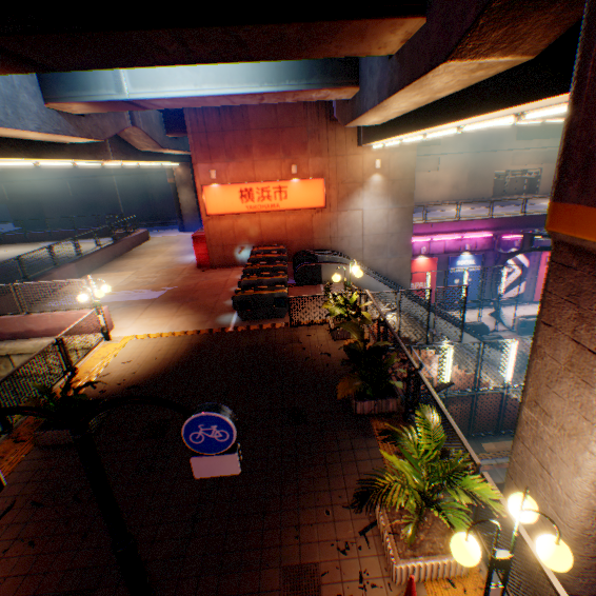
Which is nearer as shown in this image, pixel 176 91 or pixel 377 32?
pixel 377 32

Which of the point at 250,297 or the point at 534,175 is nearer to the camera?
the point at 250,297

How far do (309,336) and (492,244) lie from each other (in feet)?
66.1

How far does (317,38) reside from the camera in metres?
6.11

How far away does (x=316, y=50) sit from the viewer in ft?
22.1

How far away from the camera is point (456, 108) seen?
7421 millimetres

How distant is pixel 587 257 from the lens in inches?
139

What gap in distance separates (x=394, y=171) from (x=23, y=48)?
54.2ft

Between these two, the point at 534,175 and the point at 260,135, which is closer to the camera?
the point at 260,135

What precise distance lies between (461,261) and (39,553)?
26.4m

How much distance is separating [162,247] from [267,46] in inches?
898

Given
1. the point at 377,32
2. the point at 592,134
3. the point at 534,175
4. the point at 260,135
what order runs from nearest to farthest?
the point at 592,134
the point at 377,32
the point at 260,135
the point at 534,175

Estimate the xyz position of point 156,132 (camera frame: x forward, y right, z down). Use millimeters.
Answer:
(19155, -7951, -9397)

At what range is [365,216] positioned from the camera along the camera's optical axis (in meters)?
19.5

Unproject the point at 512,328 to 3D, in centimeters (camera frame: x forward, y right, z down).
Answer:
(2281, 1487, 204)

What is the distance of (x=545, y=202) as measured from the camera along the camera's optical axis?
3803cm

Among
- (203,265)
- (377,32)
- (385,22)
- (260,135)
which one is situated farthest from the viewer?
(203,265)

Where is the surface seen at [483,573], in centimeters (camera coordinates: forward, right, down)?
(471, 262, 385)

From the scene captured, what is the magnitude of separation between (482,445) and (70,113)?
20554 millimetres

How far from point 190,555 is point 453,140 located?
47705mm

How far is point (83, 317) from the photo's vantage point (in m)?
11.6

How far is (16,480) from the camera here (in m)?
6.97

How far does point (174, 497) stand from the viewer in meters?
6.28
